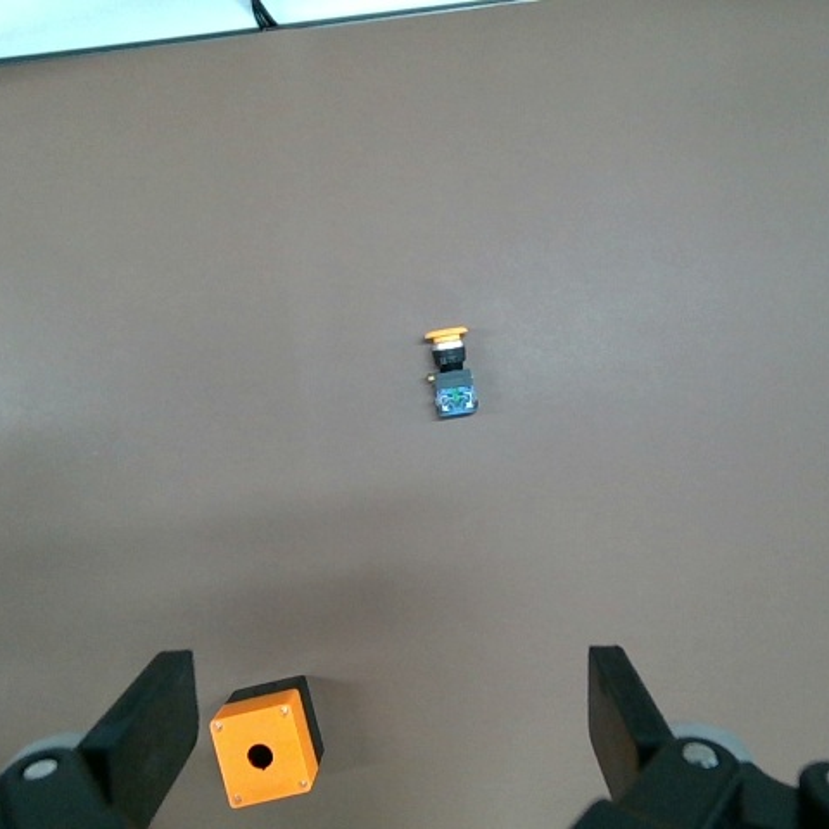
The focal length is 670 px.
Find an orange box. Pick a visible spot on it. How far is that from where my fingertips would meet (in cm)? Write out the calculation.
Where the fingertips would meet: pixel (391, 660), depth ≈ 16.4 cm
Orange box: pixel (265, 733), depth ≈ 56.1 cm
Ahead = object depth - fingertip depth = 56.1 - 16.4 = 39.7 cm
Right of the fingertips ≈ -13.3 cm
Down from the fingertips ≈ 20.7 cm
Total distance = sqrt(ahead^2 + right^2 + down^2) = sqrt(39.7^2 + (-13.3)^2 + 20.7^2) = 46.7 cm
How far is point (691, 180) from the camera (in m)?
0.601
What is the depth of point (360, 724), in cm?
62.2
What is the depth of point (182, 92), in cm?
61.2
